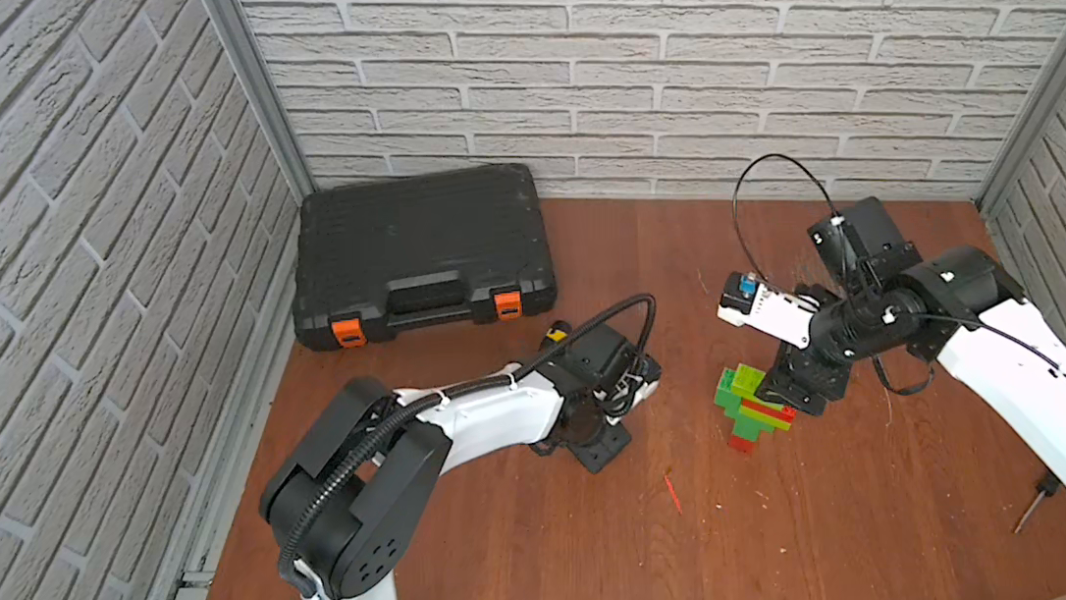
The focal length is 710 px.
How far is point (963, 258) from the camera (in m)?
0.541
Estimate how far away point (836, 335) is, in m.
0.639
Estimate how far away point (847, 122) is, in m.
1.160
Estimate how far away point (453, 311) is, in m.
1.029
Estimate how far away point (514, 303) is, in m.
1.028
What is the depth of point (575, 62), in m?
1.070
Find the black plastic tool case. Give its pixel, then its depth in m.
(385, 260), 1.046 m
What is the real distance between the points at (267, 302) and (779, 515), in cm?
84.3
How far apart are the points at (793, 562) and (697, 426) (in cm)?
20.5
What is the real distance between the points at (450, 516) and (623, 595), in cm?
23.5
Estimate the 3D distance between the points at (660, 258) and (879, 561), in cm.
54.5
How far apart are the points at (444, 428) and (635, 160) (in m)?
0.775
